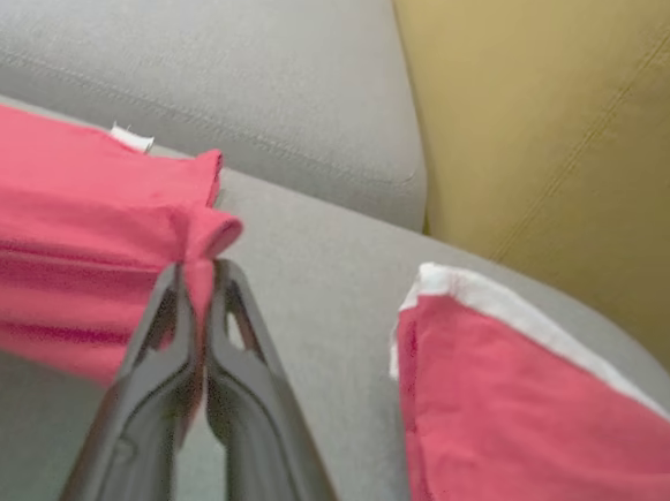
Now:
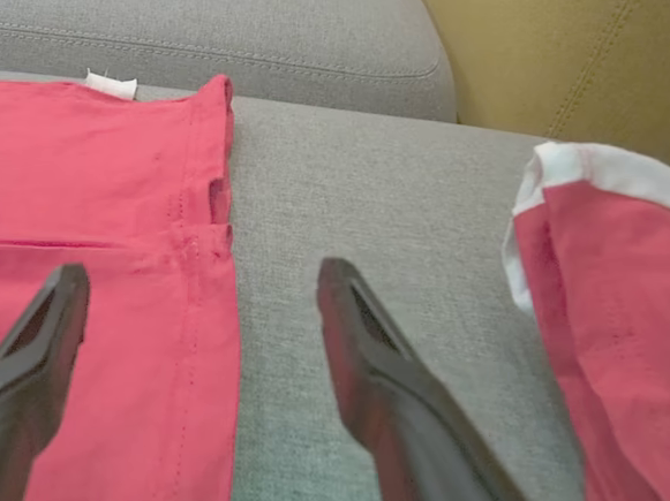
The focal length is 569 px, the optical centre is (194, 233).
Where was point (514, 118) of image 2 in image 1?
[470, 234]
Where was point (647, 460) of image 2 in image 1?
[442, 494]
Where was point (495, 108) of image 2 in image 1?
[457, 222]
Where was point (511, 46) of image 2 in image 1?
[479, 173]
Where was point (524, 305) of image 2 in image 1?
[394, 377]
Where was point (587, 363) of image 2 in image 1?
[421, 423]
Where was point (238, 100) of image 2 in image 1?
[230, 173]
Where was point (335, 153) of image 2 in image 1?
[297, 236]
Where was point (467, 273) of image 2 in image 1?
[371, 349]
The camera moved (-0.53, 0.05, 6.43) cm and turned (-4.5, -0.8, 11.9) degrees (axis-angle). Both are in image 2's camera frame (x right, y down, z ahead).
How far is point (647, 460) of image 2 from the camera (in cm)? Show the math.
In image 1: (442, 494)
Lens distortion: too large to triangulate
Estimated depth: about 13.0 cm
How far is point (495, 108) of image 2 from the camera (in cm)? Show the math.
In image 1: (457, 222)
Lens distortion: small
Corrected for the turn = (457, 222) rotated by (4.5, 0.8, -11.9) degrees = (456, 121)
Disparity in x = 456 - 495 = -39 px
Pixels from centre = 456 - 194 = 262 px
Depth = (focal length * move right - pixels from centre * move ahead) / disparity = (569 * (-0.53) - 262 * 6.43) / (-39) = (-301.57 - 1684.66) / (-39) = -1986.23 / (-39) = 50.9 cm
